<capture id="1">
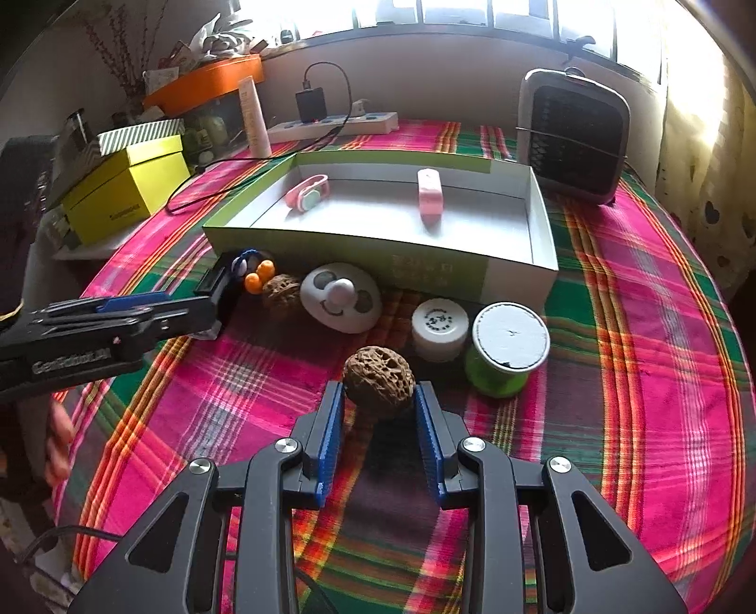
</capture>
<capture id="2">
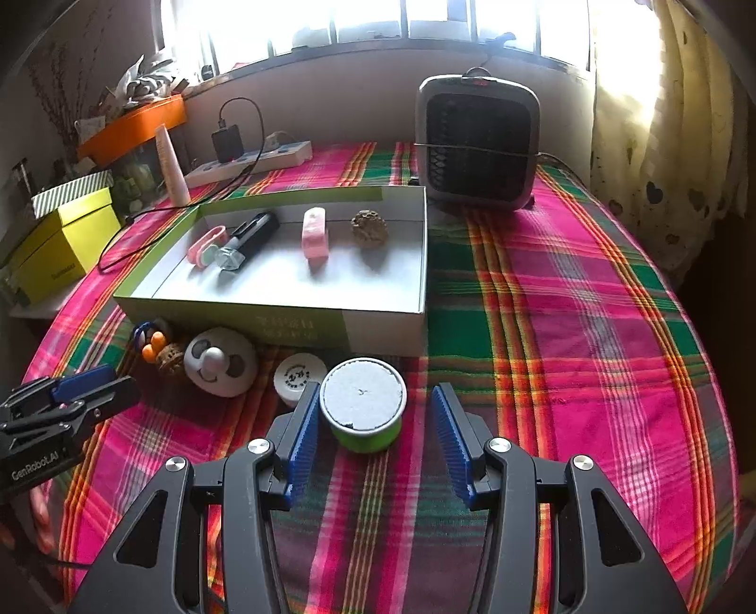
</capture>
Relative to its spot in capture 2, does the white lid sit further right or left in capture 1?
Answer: right
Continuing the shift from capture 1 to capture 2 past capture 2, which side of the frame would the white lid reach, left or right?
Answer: left
